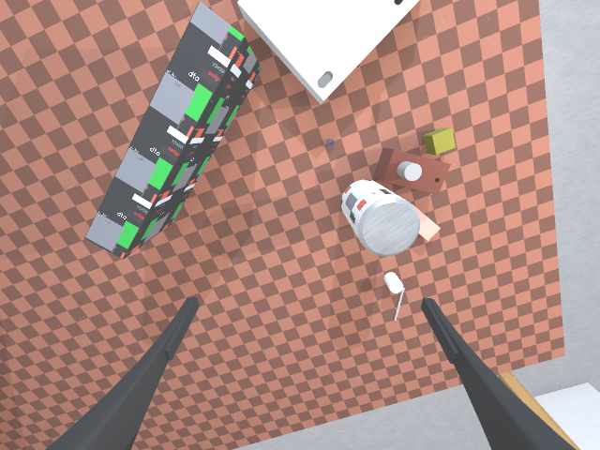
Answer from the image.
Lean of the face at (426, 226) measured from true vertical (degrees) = 90
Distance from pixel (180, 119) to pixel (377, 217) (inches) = 8.3
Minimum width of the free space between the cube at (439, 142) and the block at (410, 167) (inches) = 0.3
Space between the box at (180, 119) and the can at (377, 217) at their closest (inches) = 7.1
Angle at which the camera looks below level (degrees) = 71
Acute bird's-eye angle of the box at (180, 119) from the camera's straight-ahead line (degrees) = 38
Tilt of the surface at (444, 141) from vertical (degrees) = 90
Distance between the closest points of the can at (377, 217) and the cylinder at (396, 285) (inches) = 3.8
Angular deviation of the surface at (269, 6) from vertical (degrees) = 90
